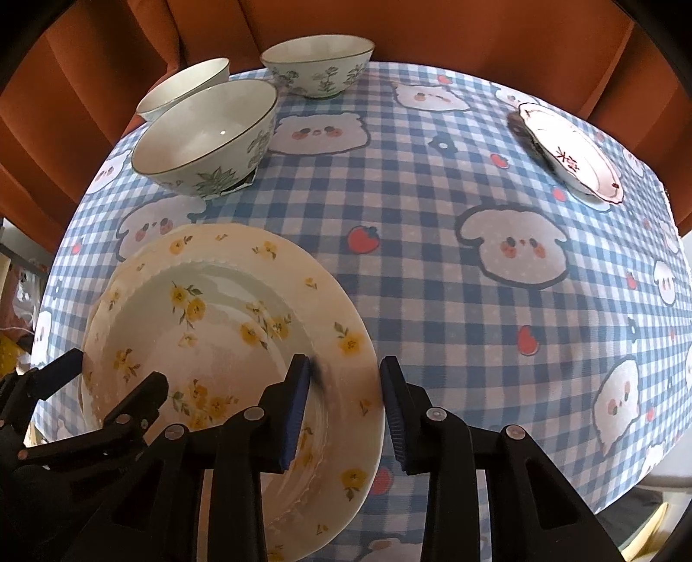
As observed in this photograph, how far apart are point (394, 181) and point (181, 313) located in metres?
0.19

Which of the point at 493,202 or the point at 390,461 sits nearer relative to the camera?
the point at 390,461

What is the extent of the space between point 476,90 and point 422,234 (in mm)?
312

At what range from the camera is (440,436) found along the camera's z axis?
0.07 meters

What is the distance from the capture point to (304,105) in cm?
25.1

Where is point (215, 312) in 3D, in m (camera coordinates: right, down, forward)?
(-0.071, 0.009, 0.134)

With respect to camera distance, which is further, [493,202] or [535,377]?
[493,202]

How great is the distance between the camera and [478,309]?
167mm

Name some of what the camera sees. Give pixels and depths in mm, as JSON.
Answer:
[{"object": "table", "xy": [432, 260], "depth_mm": 180}]

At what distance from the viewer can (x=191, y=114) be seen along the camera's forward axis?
172mm

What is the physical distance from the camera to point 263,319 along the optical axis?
0.13m

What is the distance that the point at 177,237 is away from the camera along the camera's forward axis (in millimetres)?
129

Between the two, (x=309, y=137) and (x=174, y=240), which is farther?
(x=309, y=137)

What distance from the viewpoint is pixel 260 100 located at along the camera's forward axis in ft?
0.54

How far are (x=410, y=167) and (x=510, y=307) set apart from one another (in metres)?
0.14

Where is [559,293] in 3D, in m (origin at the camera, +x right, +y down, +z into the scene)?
(0.179, -0.002, 0.169)

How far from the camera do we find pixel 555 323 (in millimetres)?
161

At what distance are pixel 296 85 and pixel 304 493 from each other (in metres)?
0.33
